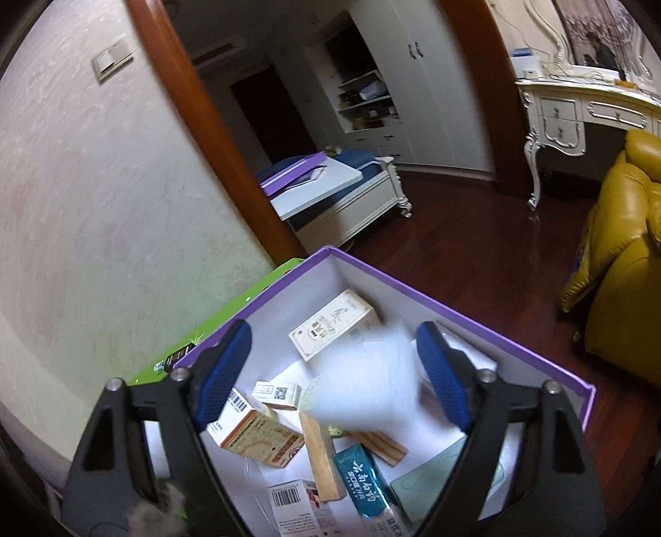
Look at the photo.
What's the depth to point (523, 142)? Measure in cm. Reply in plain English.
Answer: Point (523, 142) sits about 104.5 centimeters away.
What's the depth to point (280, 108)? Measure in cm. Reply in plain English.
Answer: Point (280, 108) sits about 324.1 centimeters away.
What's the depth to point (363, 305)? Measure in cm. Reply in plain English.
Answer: Point (363, 305) sits about 28.5 centimeters away.
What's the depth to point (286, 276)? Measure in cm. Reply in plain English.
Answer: Point (286, 276) sits about 28.6 centimeters away.
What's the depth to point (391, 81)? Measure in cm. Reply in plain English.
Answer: Point (391, 81) sits about 169.6 centimeters away.
